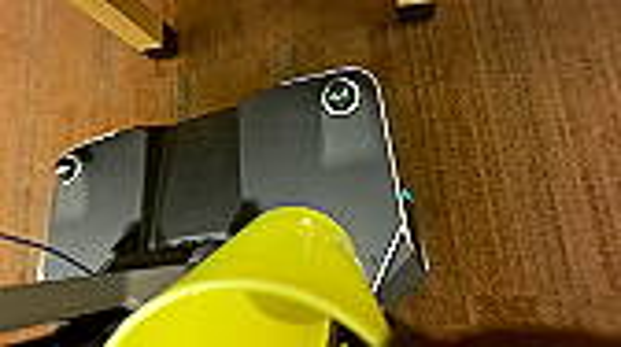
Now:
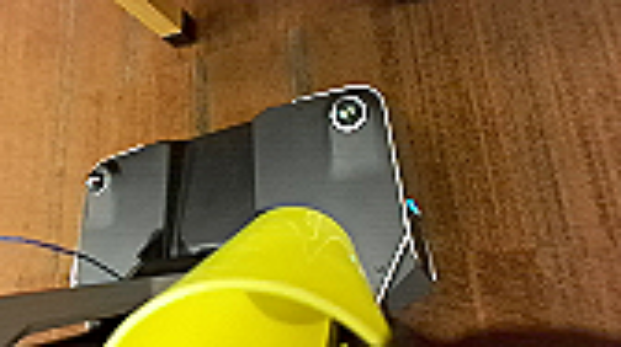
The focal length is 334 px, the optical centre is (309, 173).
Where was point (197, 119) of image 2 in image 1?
hidden
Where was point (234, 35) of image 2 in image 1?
[220, 51]
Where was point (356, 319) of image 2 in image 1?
on the gripper
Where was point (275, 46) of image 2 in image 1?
[264, 65]
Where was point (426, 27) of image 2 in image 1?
[426, 55]
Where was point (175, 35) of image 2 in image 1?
[153, 49]
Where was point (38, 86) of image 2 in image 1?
[1, 95]
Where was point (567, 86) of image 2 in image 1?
[571, 125]
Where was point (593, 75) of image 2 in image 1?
[597, 114]
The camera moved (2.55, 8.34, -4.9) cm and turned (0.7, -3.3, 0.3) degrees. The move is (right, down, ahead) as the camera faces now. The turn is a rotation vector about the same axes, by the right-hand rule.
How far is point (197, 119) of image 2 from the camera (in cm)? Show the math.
In image 1: hidden, so can't triangulate
Depth by eye ≈ 98.0 cm
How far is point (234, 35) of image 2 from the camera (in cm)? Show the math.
In image 1: (220, 51)
Lens distortion: small
Corrected for the turn = (220, 51) rotated by (-0.7, 3.3, -0.3) degrees = (240, 58)
Disparity in y = 58 − 35 = 23 px
Pixels from centre = 58 − 173 = -115 px
Depth = (focal length × move down − pixels from centre × move ahead) / disparity = (334 × 8.34 − (-115) × (-4.9)) / 23 = (2785.56 − 563.5) / 23 = 2222.06 / 23 = 96.6 cm
